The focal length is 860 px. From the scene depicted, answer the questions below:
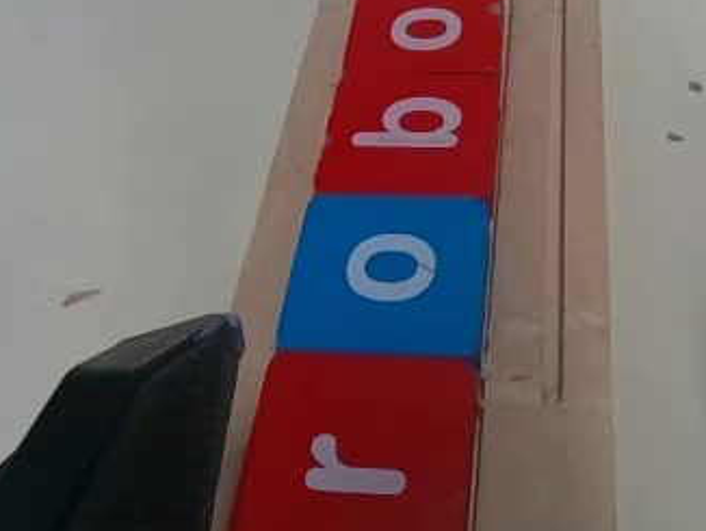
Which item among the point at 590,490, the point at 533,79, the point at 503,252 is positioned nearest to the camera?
the point at 590,490

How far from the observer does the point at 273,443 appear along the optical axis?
0.12 metres

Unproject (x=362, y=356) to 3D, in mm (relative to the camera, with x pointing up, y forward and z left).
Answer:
(-13, 125, -2)

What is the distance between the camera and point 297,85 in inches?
6.91

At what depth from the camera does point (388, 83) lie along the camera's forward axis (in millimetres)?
163

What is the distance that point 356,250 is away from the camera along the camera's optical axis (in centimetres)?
13.8

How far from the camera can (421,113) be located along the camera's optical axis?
6.12 inches

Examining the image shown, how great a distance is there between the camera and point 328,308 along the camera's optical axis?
0.431ft

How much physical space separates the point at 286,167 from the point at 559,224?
5.2cm

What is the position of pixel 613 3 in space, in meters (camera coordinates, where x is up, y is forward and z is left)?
(0.058, 0.182, -0.058)

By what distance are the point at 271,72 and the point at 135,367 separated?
116 mm

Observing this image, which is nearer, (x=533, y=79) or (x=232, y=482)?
(x=232, y=482)

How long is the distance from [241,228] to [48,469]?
0.09 meters

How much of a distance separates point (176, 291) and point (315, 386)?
40 millimetres

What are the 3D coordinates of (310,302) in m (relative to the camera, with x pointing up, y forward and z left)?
(-0.006, 0.133, 0.006)

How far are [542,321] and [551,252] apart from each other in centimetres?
1.4

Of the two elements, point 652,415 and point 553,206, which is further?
point 553,206

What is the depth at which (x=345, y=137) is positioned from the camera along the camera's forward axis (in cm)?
15.6

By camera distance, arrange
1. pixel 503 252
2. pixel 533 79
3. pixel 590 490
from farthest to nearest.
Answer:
pixel 533 79 → pixel 503 252 → pixel 590 490

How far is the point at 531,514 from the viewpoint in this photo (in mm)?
111

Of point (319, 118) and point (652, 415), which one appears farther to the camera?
point (319, 118)

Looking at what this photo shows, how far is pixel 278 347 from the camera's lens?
0.13 meters

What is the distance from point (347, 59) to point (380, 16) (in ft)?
0.05
